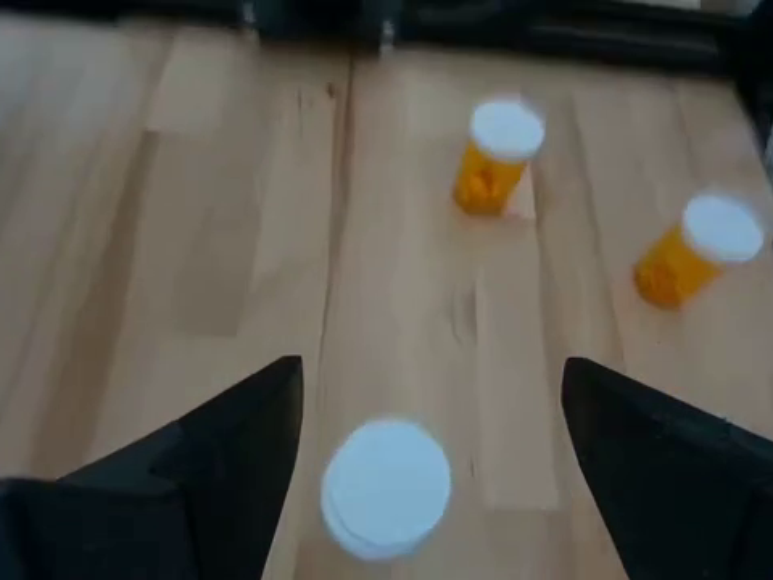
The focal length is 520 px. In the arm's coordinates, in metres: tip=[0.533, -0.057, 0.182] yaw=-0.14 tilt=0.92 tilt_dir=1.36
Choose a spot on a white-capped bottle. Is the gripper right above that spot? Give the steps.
White-capped bottle: at (387, 485)
Going straight down, the gripper lands at: (400, 485)
Offset right in the image ≈ -0.005 m
Offset up in the image ≈ -0.001 m
Image right, in the arm's axes = (cos(yaw), sin(yaw)) = (cos(-0.14), sin(-0.14)) = (0.990, -0.140)
Image up, in the arm's axes = (-sin(yaw), cos(yaw)) = (0.140, 0.990)
Move = offset right × image right + offset up × image up = -0.005 × (0.990, -0.140) + (-0.001) × (0.140, 0.990) = (-0.005, 0.000) m
Target = tip + move = (0.533, -0.057) + (-0.005, 0.000) = (0.528, -0.057) m
Length of the move = √((-0.005)² + 0.000²) = 0.005 m
Lined up (within 0.02 m)? 0.005 < 0.02, so yes
